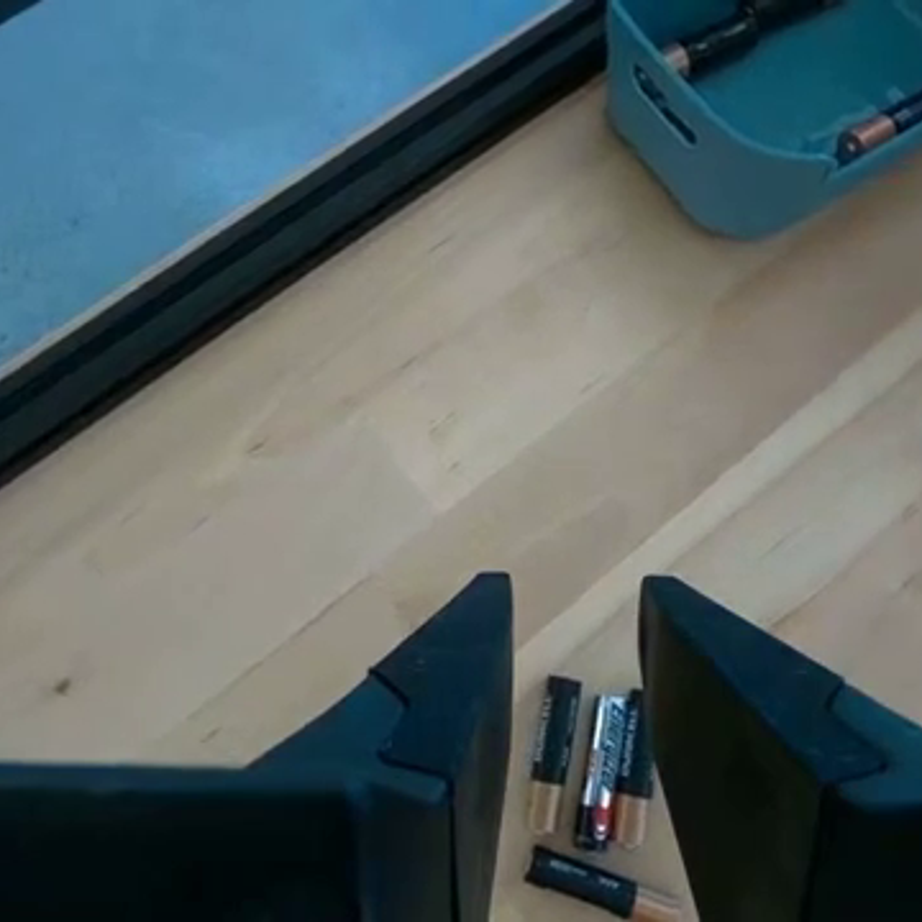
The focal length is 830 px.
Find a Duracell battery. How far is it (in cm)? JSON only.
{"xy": [562, 700], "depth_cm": 23.8}
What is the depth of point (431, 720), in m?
0.067
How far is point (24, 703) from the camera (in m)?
0.246
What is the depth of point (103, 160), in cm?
128.2
